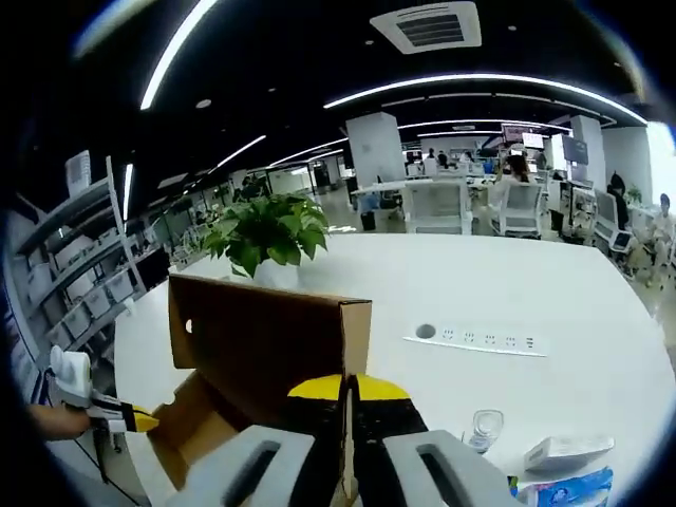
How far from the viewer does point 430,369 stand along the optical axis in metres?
0.323

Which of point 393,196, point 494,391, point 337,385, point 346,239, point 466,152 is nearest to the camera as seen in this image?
point 337,385

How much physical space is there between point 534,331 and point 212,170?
6.768m

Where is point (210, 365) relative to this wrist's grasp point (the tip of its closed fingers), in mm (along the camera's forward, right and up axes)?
(112, -198, -73)

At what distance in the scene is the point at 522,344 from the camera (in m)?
0.297

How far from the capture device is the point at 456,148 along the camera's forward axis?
4921mm

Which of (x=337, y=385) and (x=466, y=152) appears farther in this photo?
(x=466, y=152)

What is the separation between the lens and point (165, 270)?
1.853 metres

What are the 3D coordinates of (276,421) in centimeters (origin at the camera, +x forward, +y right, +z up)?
(6.2, -2.5, -5.3)

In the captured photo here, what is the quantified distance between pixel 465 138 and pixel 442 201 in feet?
16.369

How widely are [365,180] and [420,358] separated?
538.6cm

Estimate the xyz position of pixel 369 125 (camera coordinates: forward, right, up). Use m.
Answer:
(4.698, 0.511, 3.646)

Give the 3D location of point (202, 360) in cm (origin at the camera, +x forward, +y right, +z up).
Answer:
(25.2, -21.1, -12.9)

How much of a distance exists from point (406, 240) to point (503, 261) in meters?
0.411

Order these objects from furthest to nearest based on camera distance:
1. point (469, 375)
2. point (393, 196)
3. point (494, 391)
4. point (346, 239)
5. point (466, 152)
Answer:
point (466, 152), point (393, 196), point (346, 239), point (469, 375), point (494, 391)

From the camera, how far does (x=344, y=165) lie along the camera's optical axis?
540.0 cm

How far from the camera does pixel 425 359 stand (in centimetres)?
34.4

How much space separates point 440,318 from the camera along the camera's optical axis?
0.430m

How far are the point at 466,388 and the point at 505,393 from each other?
66mm

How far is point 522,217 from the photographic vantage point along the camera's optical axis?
165.6cm

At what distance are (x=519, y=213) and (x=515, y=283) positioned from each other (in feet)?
5.984

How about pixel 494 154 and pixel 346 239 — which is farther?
pixel 494 154

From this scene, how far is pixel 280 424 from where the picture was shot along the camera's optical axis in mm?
61

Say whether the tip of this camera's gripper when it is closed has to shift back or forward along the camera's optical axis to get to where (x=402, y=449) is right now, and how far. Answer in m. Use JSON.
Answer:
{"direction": "back", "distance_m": 0.079}

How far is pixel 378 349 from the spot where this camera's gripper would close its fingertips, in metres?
0.283

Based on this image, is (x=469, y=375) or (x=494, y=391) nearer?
(x=494, y=391)

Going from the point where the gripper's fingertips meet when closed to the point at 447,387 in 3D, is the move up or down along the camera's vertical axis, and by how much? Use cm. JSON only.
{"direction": "down", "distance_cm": 12.1}
